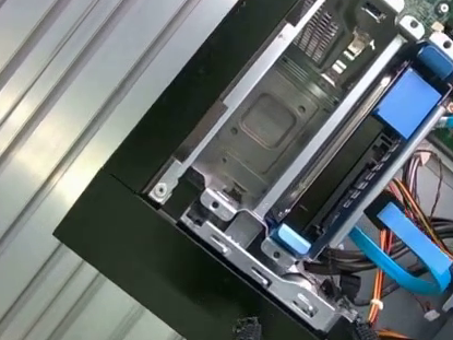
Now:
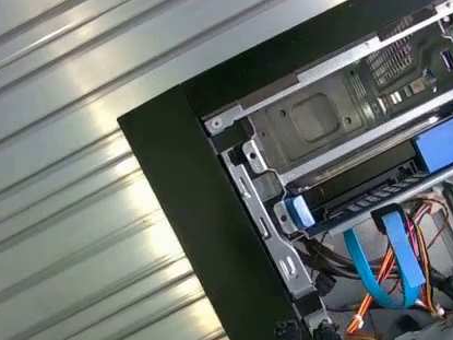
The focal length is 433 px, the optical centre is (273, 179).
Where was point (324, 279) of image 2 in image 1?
[348, 280]
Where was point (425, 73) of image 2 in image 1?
[356, 33]
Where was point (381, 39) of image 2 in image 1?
[294, 24]
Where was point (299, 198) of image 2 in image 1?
[283, 227]
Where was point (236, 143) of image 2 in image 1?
[191, 201]
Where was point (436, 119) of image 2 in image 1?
[388, 80]
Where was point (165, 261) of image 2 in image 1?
hidden
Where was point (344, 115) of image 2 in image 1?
[296, 105]
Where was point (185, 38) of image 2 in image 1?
[104, 100]
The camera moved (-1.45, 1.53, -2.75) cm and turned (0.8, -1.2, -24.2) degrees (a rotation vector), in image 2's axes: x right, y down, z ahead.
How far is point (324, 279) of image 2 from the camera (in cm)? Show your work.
Match in image 1: (348, 280)
Lens distortion: small
Corrected for the turn = (348, 280) rotated by (-0.8, 1.2, 24.2) degrees = (308, 310)
Shift in y = 310 − 279 = 31 px
Pixels from centre = 310 − 179 = 131 px
Depth = (focal length × move down − pixels from centre × move ahead) ÷ shift = (433 × 1.53 − 131 × (-2.75)) ÷ 31 = (662.49 − (-360.25)) ÷ 31 = 1022.74 ÷ 31 = 33.0 cm
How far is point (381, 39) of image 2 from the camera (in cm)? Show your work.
Match in image 1: (294, 24)
Lens distortion: small
Corrected for the turn = (294, 24) rotated by (-0.8, 1.2, 24.2) degrees = (363, 54)
Shift in x = 363 − 381 = -18 px
Pixels from centre = 363 − 273 = 90 px
Depth = (focal length × move right − pixels from centre × move ahead) ÷ shift = (433 × (-1.45) − 90 × (-2.75)) ÷ (-18) = (-627.85 − (-247.5)) ÷ (-18) = -380.35 ÷ (-18) = 21.1 cm
